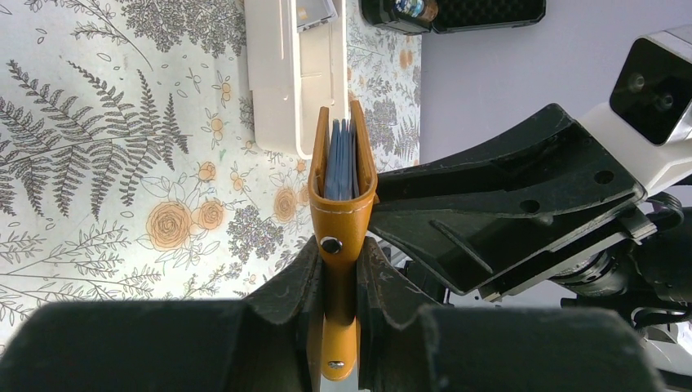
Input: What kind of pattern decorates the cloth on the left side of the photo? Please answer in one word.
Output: Botanical
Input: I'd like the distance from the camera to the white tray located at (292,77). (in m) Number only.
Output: 0.313
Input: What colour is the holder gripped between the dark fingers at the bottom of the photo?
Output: The holder is orange-brown.
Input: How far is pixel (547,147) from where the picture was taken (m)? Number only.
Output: 0.183
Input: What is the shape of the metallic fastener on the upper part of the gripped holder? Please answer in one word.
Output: Round
